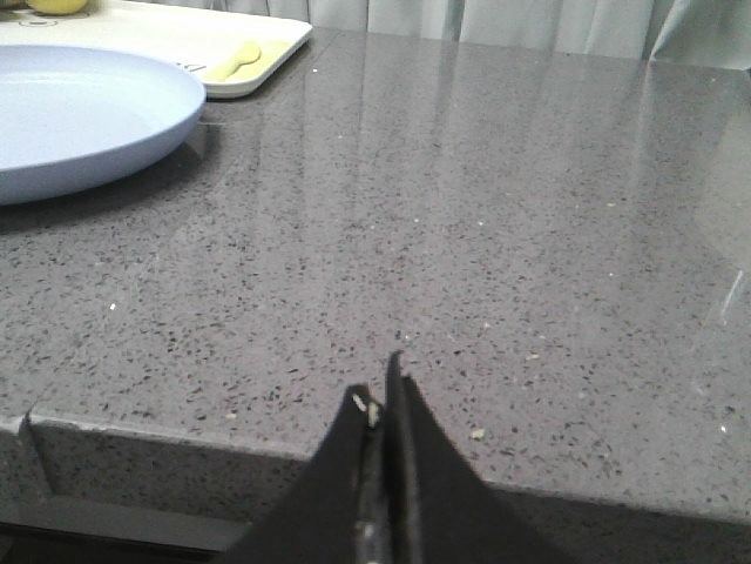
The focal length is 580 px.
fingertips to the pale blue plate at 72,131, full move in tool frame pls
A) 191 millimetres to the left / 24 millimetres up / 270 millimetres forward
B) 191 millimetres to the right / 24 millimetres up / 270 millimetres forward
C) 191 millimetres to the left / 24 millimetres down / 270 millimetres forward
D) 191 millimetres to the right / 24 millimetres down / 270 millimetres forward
A)
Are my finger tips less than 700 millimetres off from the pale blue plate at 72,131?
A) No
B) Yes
B)
